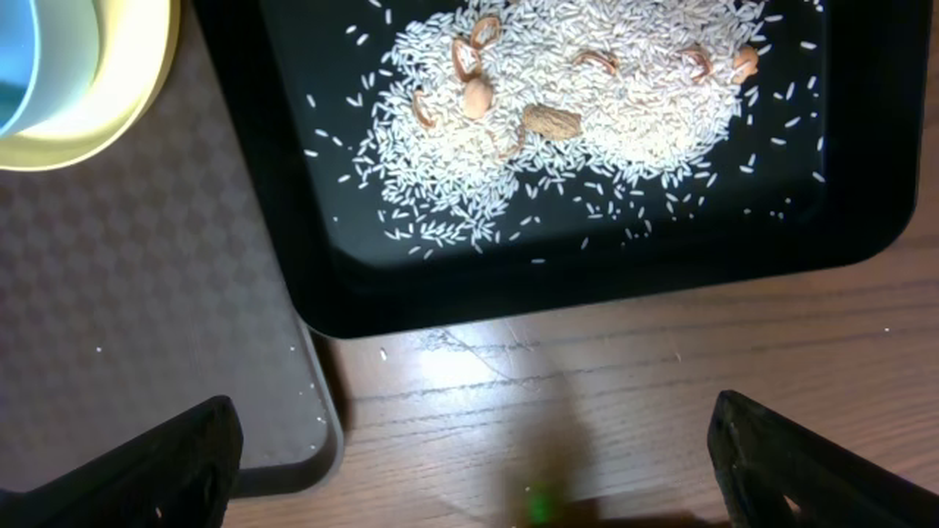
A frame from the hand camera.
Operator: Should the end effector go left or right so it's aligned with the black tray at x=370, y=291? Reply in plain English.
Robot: Easy: left.
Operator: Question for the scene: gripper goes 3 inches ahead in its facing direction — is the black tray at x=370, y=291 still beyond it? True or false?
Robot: True
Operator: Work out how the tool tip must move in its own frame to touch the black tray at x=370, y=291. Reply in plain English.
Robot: It's 2.1 inches to the left, 2.1 inches down and 6.3 inches forward.
